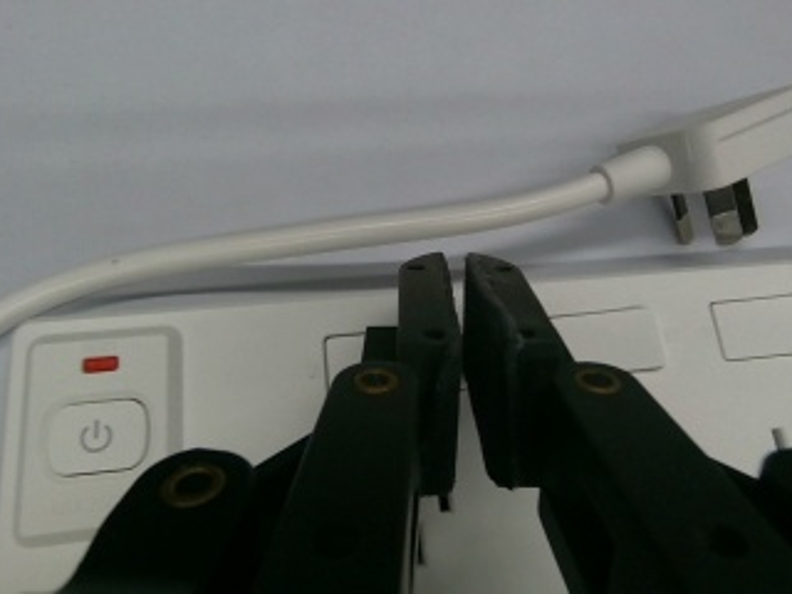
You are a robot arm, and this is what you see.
If the arm must stay on the far side of the plug at (721, 142) from the red indicator at (95, 365), which side of the plug at (721, 142) should it be on, left or right?

right

In a horizontally flipped copy of this image, which side of the power button at (100, 429) would the power strip at (780, 352) be on, left or right?

left

From the camera's view, which of left or right makes the statement 'the power button at (100, 429) lies to the ___ of the power strip at (780, 352)' untrue?

right

Would shifting the plug at (721, 142) to the right, in the camera's view, reduce its clearance from the red indicator at (95, 365)?

no

If you read the image row by row starting at the bottom edge, which of the plug at (721, 142) or the power button at (100, 429) comes up first?

the power button

